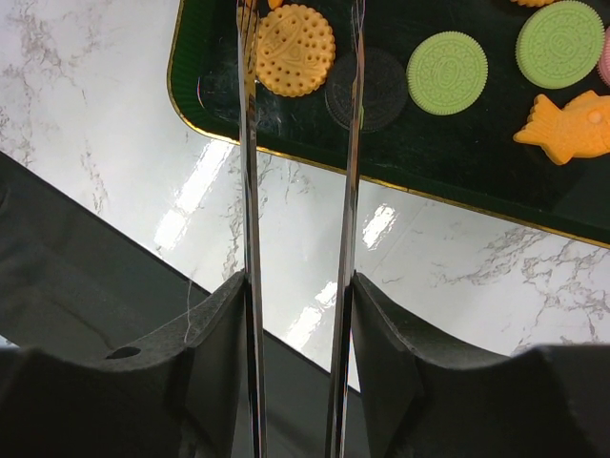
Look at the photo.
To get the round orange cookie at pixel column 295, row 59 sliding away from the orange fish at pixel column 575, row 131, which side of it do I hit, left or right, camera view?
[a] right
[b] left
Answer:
a
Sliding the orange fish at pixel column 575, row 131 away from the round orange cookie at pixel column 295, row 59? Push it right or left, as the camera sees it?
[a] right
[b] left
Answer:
a
